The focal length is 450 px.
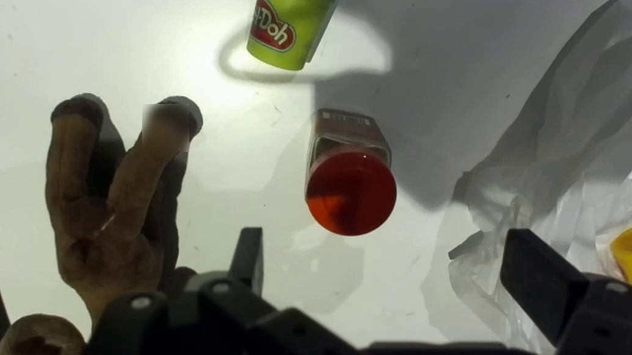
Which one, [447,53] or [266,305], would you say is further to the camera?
[447,53]

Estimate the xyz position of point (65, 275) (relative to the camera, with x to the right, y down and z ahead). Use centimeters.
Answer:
(-14.3, 5.6, 25.2)

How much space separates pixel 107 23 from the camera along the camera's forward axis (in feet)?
0.959

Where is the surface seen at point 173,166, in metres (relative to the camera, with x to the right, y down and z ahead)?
(-0.105, -0.008, 0.327)

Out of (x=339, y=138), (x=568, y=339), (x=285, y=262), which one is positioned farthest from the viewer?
(x=285, y=262)

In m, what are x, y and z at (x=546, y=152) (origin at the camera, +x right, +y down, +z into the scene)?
(0.144, -0.016, 0.288)

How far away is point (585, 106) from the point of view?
27.8 cm

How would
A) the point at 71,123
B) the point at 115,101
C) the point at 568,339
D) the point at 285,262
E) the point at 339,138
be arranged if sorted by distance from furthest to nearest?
1. the point at 285,262
2. the point at 115,101
3. the point at 71,123
4. the point at 339,138
5. the point at 568,339

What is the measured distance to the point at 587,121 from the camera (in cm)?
27.6

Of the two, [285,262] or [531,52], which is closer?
[531,52]

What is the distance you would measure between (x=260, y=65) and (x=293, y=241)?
0.136 metres

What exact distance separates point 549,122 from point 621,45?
5.7 centimetres

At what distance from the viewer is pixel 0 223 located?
0.343 m

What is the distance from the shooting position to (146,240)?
12.36 inches

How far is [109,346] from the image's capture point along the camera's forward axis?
91 millimetres

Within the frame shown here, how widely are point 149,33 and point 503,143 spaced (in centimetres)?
25.4

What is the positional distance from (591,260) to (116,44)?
361 mm

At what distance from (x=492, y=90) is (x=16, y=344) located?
354 mm

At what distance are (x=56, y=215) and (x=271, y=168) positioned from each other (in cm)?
14.2

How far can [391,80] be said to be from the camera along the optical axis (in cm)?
30.7

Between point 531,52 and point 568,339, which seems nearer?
point 568,339

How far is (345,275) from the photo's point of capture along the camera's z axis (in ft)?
1.182

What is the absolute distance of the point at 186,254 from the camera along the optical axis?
1.160 ft
